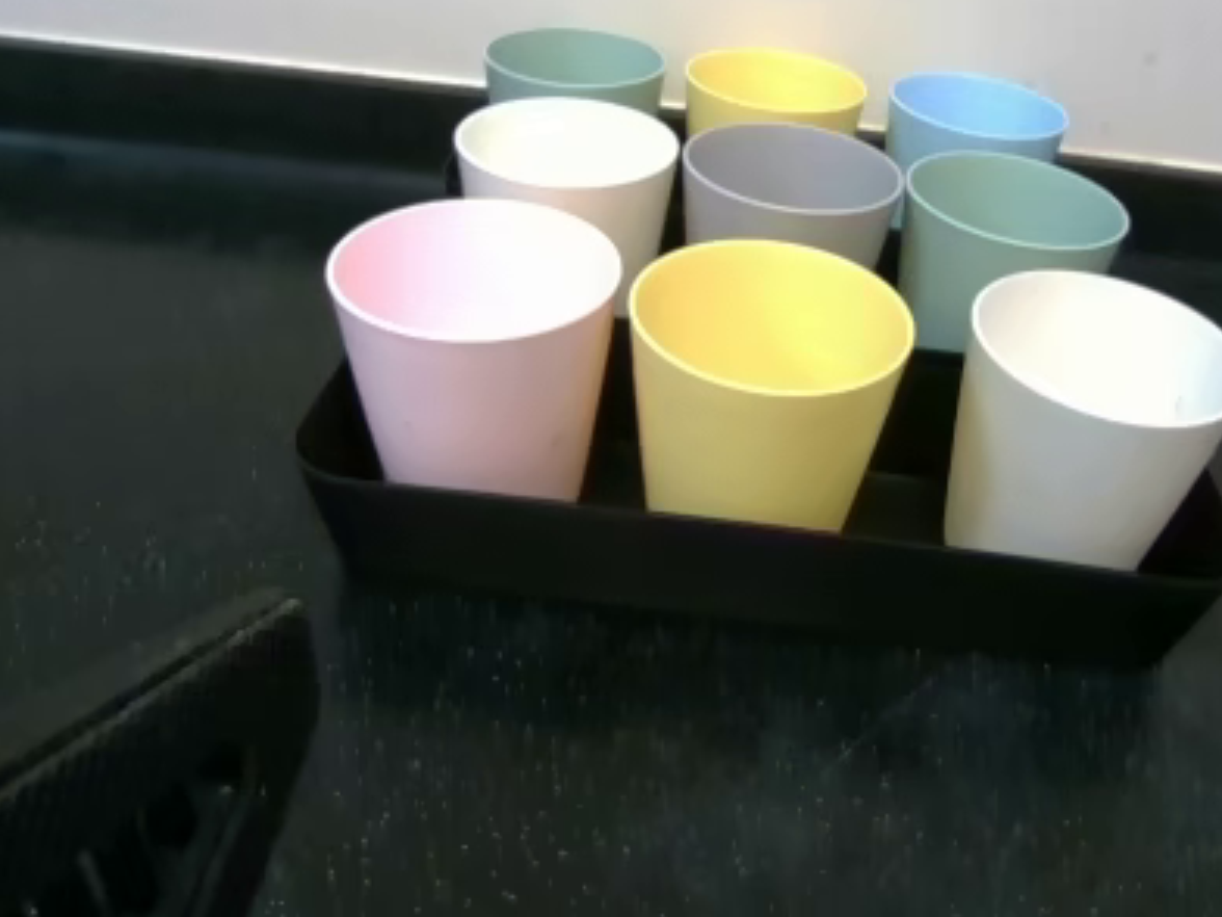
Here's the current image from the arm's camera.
Would an on-camera flash light the pink cup @ 469,279 more strongly than the green cup @ 593,60?
Yes.
If the photo is cropped starting at the lower edge, would the green cup @ 593,60 be removed before the pink cup @ 469,279?
No.
If both were the same real size, which would look bigger in the photo: the green cup @ 593,60 or the pink cup @ 469,279?
The pink cup.
If you convert top-origin pixel y to y-up coordinates using y' = height - y, which has the larger y', the green cup @ 593,60 or the pink cup @ 469,279?
The green cup.
